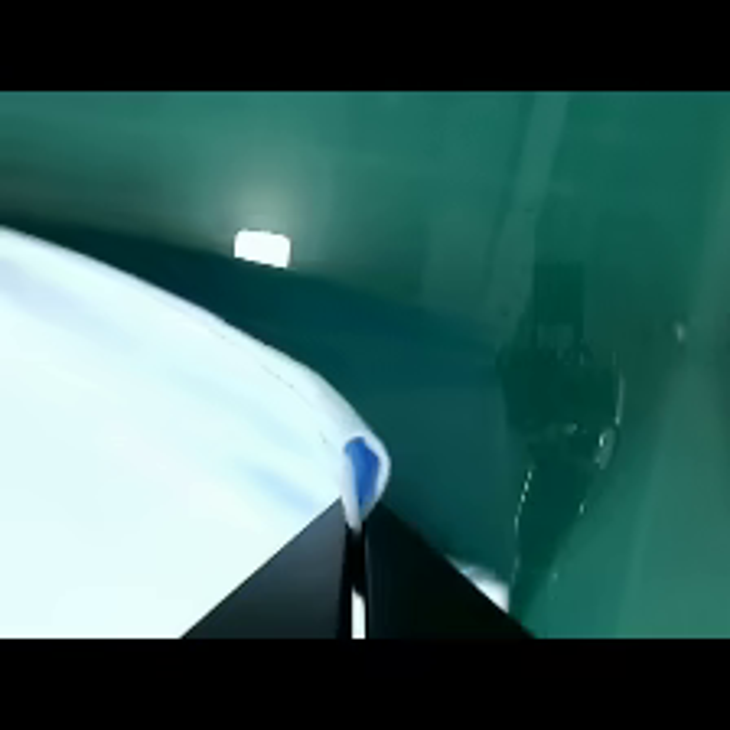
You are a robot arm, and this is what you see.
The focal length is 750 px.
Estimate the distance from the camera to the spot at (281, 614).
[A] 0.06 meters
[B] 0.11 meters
B
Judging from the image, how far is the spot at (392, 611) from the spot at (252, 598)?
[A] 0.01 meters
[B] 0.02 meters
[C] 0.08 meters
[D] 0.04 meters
B
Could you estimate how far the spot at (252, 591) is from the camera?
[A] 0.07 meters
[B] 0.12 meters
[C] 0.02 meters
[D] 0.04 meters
B
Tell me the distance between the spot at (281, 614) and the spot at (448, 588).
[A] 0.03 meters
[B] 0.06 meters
A
